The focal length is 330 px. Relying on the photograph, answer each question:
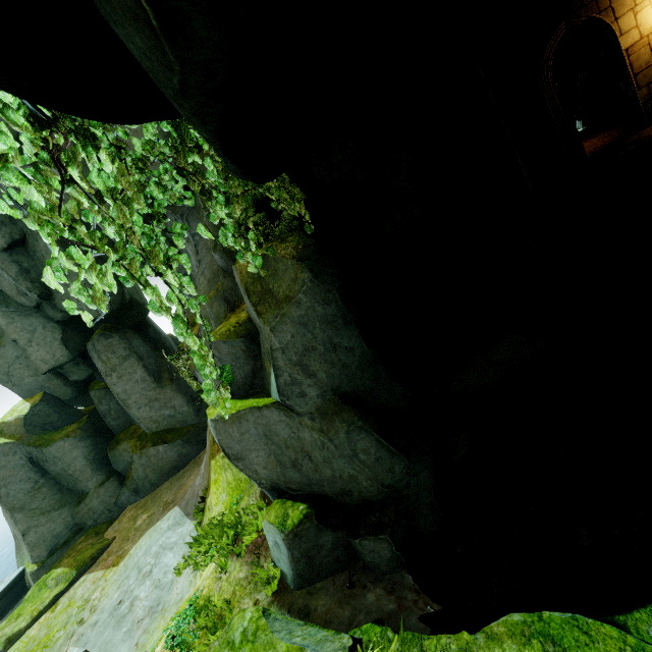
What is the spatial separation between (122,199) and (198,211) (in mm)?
4578

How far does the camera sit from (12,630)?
1002 centimetres

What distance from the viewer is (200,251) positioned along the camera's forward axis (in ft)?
26.6

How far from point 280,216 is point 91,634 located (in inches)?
437

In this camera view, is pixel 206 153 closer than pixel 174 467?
Yes

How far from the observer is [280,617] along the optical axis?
4379 millimetres

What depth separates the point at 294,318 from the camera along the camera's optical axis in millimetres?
4617

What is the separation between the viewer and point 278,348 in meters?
4.78

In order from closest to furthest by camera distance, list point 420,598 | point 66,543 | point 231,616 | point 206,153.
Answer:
point 420,598 → point 231,616 → point 206,153 → point 66,543

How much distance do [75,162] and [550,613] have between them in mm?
6166

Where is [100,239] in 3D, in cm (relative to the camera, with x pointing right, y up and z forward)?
(-186, 71, 269)

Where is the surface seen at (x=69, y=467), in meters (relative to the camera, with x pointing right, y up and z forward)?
(-10.92, -6.02, 13.90)

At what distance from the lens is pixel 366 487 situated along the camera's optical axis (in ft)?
16.2

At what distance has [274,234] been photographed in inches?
218

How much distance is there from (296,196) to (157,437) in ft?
42.5

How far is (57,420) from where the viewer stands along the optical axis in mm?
15078

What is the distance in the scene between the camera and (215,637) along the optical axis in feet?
15.3

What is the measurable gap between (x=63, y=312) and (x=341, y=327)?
14.5m

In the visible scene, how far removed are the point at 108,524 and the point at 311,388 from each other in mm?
14170

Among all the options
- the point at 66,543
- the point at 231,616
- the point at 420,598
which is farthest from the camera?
the point at 66,543

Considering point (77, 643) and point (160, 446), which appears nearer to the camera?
point (77, 643)

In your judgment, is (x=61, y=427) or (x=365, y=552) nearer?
(x=365, y=552)

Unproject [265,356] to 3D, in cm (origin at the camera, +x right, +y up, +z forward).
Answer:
(-96, -48, 516)
